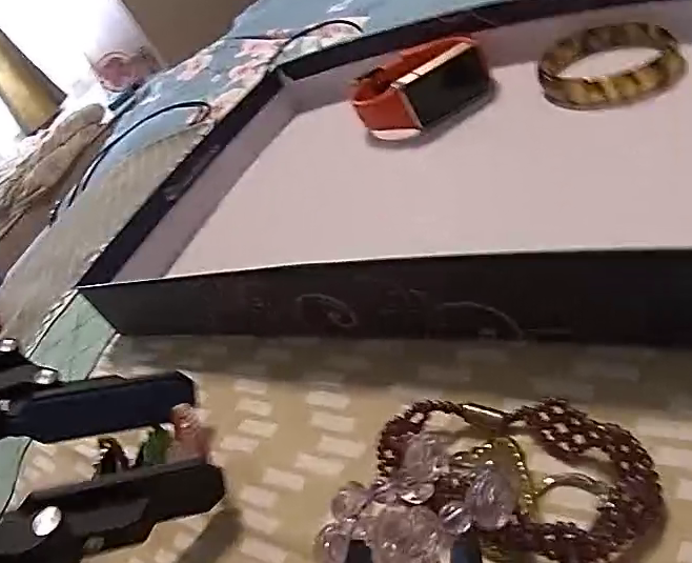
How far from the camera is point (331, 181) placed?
11.38 inches

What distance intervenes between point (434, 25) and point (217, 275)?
187 millimetres

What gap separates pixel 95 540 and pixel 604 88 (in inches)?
8.92

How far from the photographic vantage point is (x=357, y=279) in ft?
0.578

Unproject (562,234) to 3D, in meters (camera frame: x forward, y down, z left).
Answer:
(0.188, -0.016, -0.064)

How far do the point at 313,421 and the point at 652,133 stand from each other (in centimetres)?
15.0

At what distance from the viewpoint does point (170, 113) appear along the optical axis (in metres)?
0.965

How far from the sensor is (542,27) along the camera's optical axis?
11.04 inches

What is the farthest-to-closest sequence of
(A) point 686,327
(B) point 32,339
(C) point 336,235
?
(B) point 32,339
(C) point 336,235
(A) point 686,327

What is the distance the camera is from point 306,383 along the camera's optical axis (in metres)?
0.197

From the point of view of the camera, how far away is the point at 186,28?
8.292 feet

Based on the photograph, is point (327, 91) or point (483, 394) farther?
point (327, 91)

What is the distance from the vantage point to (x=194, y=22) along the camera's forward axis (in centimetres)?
255.8

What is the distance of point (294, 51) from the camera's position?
96.5cm

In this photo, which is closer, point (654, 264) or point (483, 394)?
point (654, 264)

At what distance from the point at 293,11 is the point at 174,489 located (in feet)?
3.824

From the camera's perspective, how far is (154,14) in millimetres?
2413

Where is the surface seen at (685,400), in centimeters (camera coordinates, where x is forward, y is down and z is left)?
(12.8, 2.4, -7.5)

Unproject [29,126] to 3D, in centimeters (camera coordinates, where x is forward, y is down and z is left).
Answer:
(238.0, -67.7, 128.8)

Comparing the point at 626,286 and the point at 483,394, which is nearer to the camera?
the point at 626,286

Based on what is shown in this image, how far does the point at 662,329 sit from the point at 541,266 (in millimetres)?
32

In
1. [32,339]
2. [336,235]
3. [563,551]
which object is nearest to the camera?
[563,551]

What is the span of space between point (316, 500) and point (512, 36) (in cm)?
23.6
